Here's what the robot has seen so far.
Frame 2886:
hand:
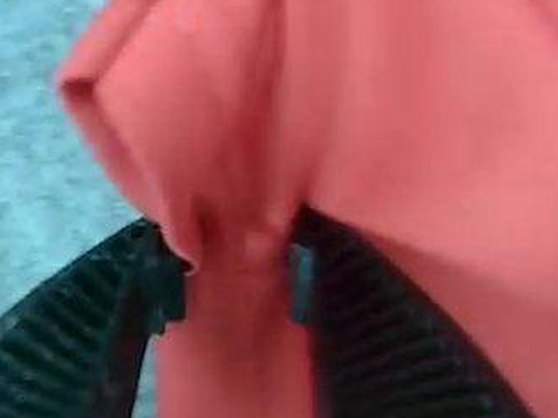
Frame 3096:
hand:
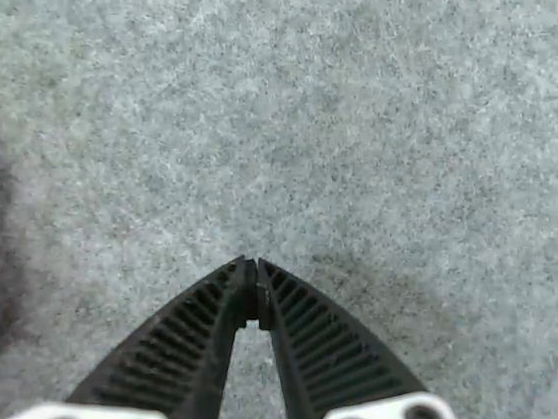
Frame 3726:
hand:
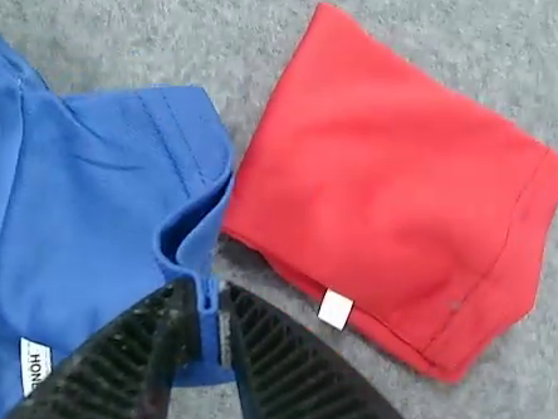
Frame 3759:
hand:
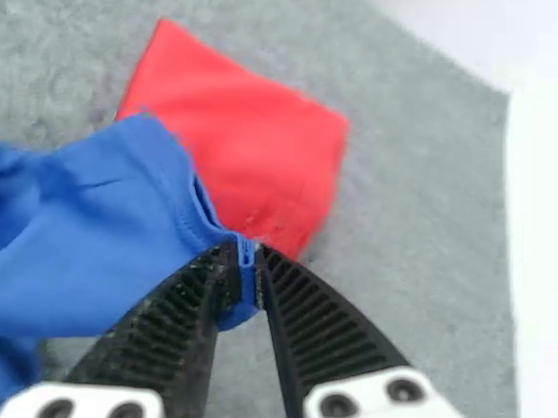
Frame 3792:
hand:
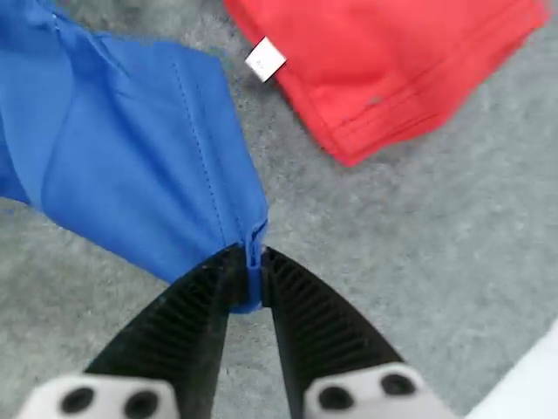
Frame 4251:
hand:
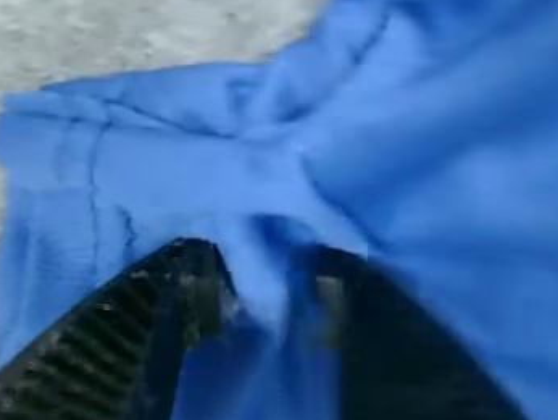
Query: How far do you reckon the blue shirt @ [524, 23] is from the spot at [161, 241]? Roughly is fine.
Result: approx. 64 mm
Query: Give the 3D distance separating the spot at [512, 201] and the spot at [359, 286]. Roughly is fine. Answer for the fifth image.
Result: approx. 137 mm
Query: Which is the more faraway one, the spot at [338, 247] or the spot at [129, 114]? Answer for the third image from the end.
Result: the spot at [338, 247]
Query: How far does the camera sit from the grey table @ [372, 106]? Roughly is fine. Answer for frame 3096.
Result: approx. 152 mm
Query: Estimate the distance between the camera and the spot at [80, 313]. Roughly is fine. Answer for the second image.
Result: approx. 142 mm
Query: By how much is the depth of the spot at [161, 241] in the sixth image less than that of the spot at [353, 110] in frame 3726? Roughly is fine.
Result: 165 mm
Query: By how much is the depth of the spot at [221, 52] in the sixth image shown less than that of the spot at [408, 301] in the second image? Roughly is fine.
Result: 48 mm
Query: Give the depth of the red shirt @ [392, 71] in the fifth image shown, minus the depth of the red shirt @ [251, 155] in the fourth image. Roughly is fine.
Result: -96 mm
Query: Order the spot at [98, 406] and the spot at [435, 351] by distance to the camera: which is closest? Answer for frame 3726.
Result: the spot at [98, 406]
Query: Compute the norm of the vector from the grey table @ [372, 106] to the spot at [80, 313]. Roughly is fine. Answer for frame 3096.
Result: approx. 115 mm
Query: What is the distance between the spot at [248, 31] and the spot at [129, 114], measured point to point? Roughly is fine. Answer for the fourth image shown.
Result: approx. 142 mm
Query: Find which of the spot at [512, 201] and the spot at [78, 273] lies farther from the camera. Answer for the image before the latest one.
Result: the spot at [512, 201]
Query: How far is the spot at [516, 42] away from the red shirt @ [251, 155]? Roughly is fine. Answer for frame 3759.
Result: approx. 463 mm
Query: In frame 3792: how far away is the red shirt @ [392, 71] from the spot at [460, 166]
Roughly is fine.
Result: approx. 116 mm
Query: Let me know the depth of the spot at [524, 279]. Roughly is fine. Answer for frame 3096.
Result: approx. 151 mm
